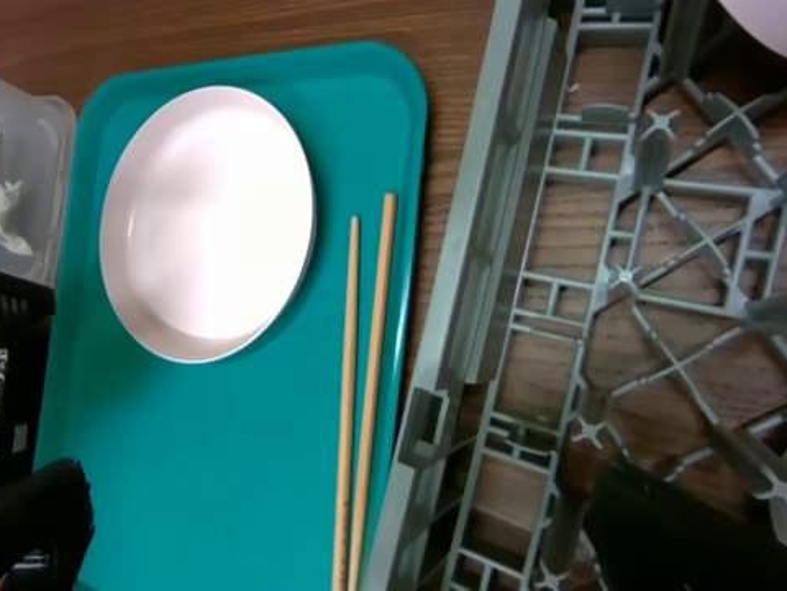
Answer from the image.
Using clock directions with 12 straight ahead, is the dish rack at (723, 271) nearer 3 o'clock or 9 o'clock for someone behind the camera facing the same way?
3 o'clock

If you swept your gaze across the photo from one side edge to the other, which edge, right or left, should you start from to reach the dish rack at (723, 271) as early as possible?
right

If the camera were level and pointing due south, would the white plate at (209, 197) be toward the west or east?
east

